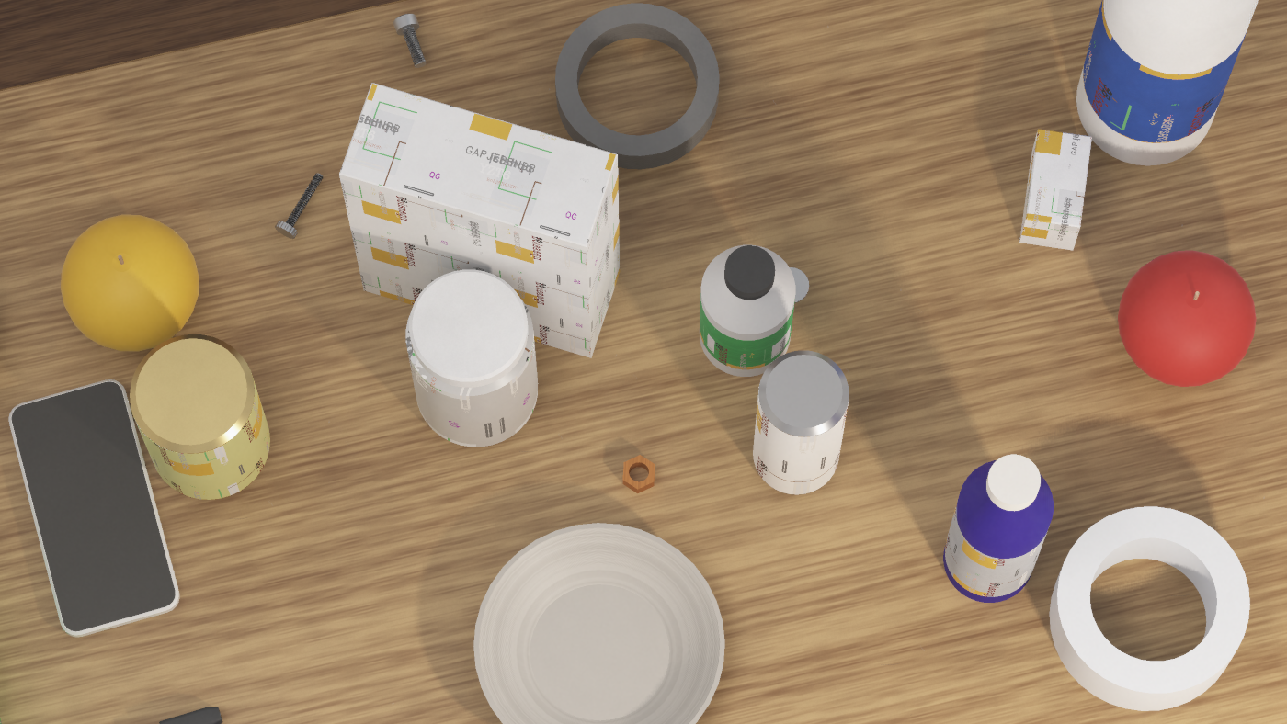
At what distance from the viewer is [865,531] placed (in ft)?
7.96

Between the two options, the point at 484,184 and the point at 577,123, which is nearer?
the point at 484,184

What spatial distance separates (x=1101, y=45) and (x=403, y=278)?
44.8 centimetres

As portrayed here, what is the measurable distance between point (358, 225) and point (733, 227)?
0.26 meters

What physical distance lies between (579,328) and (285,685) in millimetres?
281

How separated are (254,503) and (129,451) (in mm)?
83

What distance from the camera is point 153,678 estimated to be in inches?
94.39

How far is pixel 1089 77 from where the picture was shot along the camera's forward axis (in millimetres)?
2446

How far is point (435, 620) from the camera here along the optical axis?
2.41 m

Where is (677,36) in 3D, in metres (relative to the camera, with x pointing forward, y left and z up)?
(2.499, -0.022, 0.206)

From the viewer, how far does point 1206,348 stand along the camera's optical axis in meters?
2.39

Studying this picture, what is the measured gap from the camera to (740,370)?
244.4 centimetres

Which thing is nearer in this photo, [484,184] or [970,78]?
[484,184]

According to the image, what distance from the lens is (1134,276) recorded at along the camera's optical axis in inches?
95.39

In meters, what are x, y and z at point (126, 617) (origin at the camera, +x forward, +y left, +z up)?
(2.401, 0.314, -0.155)

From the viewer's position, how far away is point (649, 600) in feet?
7.90

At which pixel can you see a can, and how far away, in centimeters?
[200,416], 233.3 centimeters
